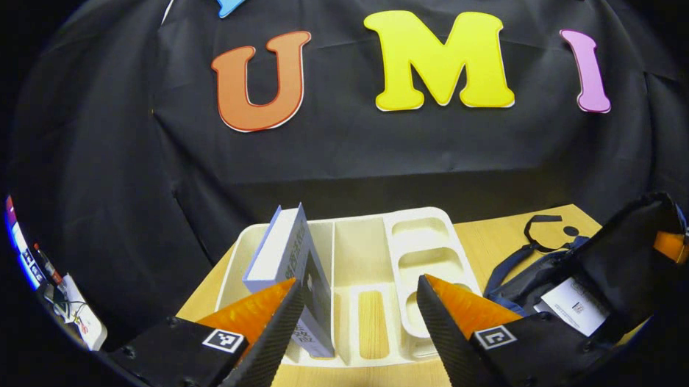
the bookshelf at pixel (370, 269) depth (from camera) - 0.398 meters.
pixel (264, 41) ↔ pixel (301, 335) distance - 0.695 meters.
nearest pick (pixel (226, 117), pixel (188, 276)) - Pixel (226, 117).
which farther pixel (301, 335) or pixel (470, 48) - Pixel (470, 48).
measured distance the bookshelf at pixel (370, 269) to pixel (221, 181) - 0.504 meters.
